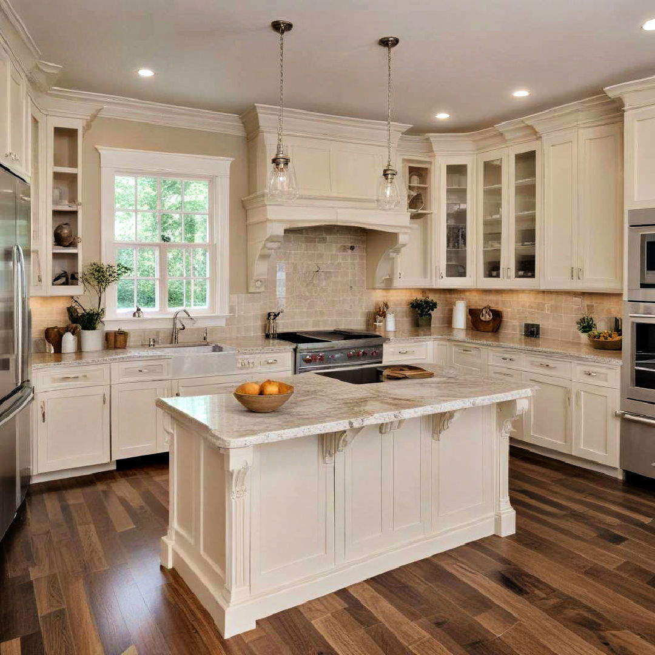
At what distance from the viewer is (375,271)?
6.21 meters

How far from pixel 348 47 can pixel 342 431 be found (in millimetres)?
2479

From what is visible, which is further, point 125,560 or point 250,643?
point 125,560

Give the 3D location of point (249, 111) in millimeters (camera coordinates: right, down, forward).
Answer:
(-667, -1852, 5203)

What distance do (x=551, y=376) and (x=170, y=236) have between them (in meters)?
3.49

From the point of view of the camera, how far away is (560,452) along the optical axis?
16.4ft

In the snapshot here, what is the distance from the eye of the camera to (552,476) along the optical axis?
4.61 metres

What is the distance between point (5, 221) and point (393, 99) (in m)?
3.10

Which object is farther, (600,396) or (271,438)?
(600,396)

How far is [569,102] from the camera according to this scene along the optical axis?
5.07m

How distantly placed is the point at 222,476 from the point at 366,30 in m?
2.67

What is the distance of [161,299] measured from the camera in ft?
17.8

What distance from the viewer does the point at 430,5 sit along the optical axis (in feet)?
10.7

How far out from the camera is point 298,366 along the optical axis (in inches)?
207

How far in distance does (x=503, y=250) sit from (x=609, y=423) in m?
1.99

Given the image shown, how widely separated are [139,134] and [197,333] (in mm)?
1773

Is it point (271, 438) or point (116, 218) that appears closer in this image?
point (271, 438)

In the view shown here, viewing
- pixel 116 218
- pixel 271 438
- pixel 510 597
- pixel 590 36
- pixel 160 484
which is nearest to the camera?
pixel 271 438

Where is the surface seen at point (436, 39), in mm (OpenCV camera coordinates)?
(667, -1757, 3701)

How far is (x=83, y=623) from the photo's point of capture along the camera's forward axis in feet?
8.57

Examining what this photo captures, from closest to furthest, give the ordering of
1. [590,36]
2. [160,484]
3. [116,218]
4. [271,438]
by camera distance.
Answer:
[271,438]
[590,36]
[160,484]
[116,218]

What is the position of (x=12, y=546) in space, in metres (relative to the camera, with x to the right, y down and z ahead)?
(-1.74, 1.21, 3.35)

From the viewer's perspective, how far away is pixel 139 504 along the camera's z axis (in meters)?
3.97
